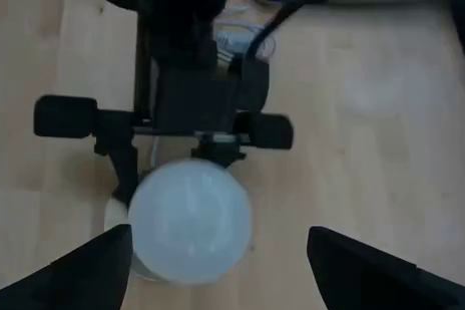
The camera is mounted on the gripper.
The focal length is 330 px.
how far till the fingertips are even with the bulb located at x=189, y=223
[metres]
0.041

